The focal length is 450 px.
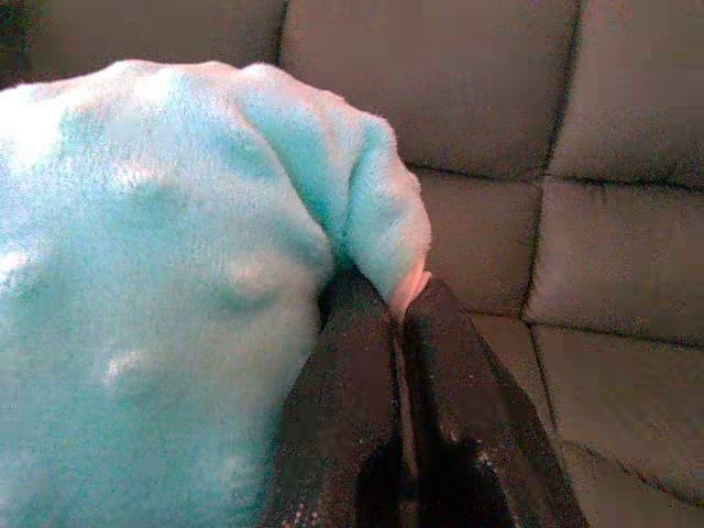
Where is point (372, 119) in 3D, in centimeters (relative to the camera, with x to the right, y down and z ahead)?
(0.5, -3.3, 10.5)

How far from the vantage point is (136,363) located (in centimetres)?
6.8

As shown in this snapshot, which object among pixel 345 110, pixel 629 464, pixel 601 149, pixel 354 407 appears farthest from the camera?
pixel 601 149

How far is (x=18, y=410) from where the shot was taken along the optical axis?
0.065 m

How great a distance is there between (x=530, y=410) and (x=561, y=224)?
767 millimetres

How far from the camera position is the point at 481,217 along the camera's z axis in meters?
0.786

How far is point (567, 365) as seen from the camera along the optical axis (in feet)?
2.206

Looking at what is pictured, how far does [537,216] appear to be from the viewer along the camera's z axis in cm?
77.4

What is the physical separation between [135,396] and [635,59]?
2.675 feet

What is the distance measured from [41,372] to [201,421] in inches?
0.98

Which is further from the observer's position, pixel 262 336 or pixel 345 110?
pixel 345 110

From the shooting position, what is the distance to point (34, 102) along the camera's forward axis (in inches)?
3.31

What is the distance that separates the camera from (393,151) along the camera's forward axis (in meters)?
0.103

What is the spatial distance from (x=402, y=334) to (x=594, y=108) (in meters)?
0.763

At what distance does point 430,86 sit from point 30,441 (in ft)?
2.540

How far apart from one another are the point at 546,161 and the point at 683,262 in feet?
0.857

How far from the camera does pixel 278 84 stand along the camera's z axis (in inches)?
3.83

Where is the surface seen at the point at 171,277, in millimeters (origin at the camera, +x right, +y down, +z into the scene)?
(-29, 3, 73)

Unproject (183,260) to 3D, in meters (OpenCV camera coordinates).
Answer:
(-0.028, 0.000, 0.074)

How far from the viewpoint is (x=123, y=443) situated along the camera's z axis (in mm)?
67

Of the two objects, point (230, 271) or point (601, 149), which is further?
point (601, 149)

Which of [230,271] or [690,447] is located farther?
[690,447]

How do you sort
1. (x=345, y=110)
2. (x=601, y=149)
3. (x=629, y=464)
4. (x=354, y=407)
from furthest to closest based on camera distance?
(x=601, y=149), (x=629, y=464), (x=345, y=110), (x=354, y=407)
